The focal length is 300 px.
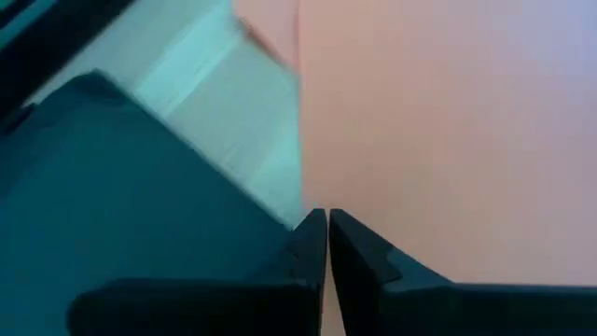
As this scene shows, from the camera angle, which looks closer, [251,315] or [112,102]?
[251,315]

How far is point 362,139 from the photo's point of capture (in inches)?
5.01

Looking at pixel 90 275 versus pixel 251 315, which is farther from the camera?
pixel 90 275

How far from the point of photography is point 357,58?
13.6 centimetres

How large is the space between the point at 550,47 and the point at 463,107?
0.173 ft

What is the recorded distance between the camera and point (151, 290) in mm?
34

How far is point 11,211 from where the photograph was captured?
0.12 metres

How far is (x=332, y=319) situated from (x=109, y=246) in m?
0.09

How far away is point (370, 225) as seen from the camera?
119mm

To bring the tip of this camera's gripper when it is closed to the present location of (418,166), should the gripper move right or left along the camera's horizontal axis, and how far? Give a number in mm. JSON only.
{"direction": "right", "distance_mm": 39}

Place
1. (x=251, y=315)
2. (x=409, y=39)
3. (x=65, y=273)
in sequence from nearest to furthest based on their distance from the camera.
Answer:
(x=251, y=315), (x=65, y=273), (x=409, y=39)

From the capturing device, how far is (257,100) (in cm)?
13.0

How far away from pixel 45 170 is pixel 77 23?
0.07m

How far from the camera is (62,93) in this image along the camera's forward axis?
0.13 meters

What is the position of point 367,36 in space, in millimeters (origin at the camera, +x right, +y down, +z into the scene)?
(30, -62, 138)

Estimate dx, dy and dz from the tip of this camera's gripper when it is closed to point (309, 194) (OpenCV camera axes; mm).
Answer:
(-7, -10, 11)

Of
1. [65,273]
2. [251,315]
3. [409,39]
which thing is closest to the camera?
[251,315]

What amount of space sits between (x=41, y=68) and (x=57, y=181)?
2.05 inches

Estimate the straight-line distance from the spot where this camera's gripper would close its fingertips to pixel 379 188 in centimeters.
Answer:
2.8

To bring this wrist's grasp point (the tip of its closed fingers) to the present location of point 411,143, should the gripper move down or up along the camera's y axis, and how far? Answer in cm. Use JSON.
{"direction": "up", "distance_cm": 3.1}

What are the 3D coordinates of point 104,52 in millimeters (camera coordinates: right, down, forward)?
(-87, -52, 132)

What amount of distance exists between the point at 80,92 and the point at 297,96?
3.62 inches

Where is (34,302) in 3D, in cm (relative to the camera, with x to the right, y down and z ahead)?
(-9.6, 4.7, 10.8)

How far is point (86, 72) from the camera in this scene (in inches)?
5.10

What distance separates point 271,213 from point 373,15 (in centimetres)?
10.3

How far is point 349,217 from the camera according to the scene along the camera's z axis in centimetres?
9.6

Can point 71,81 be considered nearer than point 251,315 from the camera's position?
No
